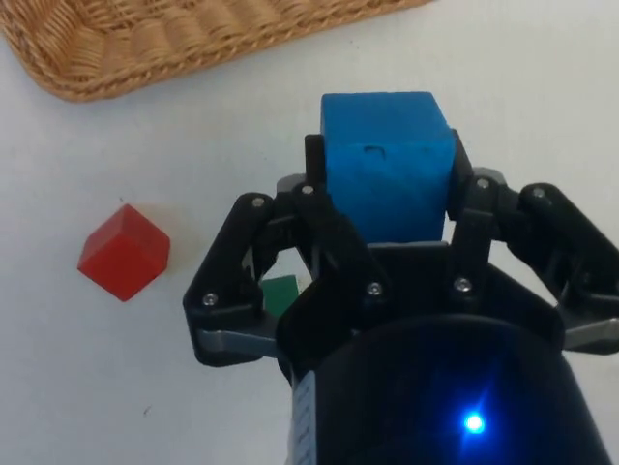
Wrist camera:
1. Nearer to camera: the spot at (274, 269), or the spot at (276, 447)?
The spot at (274, 269)
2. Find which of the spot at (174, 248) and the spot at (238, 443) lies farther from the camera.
The spot at (238, 443)
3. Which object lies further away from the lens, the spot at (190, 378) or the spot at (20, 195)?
The spot at (190, 378)
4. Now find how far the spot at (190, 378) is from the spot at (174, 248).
15.7 cm
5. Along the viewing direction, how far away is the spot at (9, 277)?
51.7 cm
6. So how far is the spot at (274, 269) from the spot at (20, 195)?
22.1 cm
